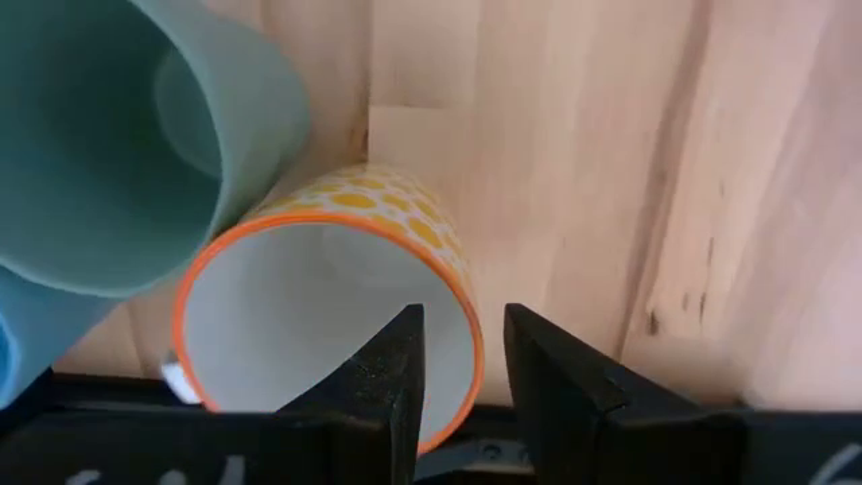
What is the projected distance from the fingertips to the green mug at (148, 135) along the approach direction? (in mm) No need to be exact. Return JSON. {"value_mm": 93}
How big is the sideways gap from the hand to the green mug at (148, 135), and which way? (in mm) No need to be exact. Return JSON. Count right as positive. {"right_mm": -129}
